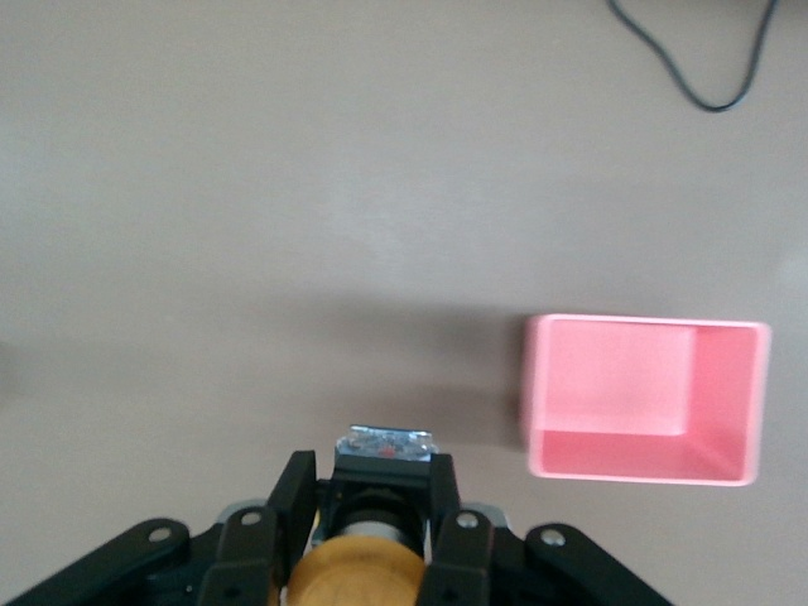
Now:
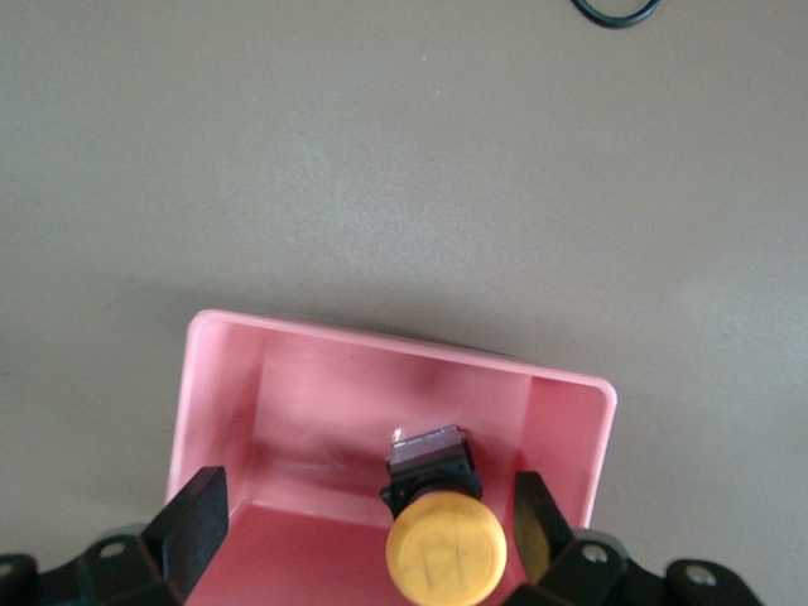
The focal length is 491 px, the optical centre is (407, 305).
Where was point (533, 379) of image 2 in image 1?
[694, 330]
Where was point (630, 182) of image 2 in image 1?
[739, 202]
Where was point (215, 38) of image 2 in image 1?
[478, 154]
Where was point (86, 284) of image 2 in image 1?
[417, 310]
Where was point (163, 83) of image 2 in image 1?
[451, 186]
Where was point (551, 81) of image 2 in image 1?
[683, 149]
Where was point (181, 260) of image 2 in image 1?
[472, 288]
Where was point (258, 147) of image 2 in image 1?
[511, 215]
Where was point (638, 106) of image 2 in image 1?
[739, 156]
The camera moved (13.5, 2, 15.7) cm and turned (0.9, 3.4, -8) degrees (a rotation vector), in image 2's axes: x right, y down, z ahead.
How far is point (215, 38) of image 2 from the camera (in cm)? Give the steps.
Same point in image 1: (478, 154)
Lens distortion: small
With the camera's turn undone = (478, 154) rotated by (-0.9, -3.4, 8) degrees = (468, 173)
Disparity in x = 468 - 215 = 253 px
Pixels from centre = 468 - 407 = 61 px
Depth = (focal length · move right - pixels from centre · move ahead) / disparity = (491 · 13.5 - 61 · 15.7) / 253 = (6628.5 - 957.7) / 253 = 5670.8 / 253 = 22.4 cm
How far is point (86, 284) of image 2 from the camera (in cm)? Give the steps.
Same point in image 1: (417, 310)
Lens distortion: small
With the camera's turn undone = (417, 310) rotated by (-0.9, -3.4, 8) degrees = (387, 317)
Disparity in x = 387 - 86 = 301 px
Pixels from centre = 387 - 407 = -20 px
Depth = (focal length · move right - pixels from centre · move ahead) / disparity = (491 · 13.5 - (-20) · 15.7) / 301 = (6628.5 - (-314)) / 301 = 6942.5 / 301 = 23.1 cm
